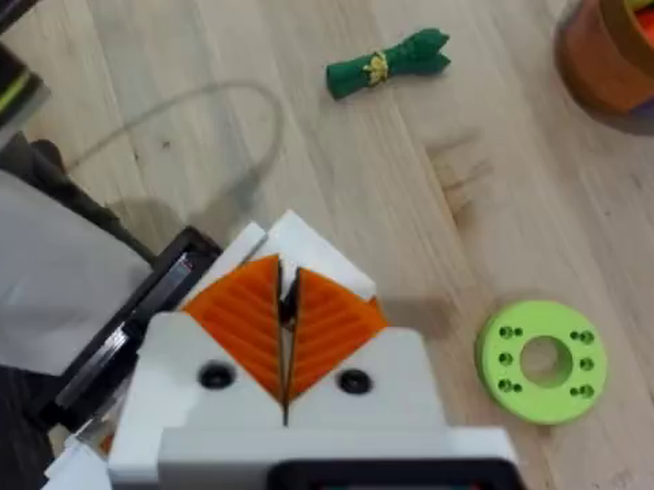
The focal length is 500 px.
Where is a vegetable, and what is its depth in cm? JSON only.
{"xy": [388, 61], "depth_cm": 39.5}
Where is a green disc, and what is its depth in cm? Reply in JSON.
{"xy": [541, 361], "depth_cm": 38.0}
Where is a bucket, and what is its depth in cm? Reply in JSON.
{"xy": [630, 61], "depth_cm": 32.7}
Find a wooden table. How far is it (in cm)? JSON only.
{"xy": [239, 82], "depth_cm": 42.1}
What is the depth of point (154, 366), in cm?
13.1
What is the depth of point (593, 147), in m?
0.40
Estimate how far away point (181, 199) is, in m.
0.41
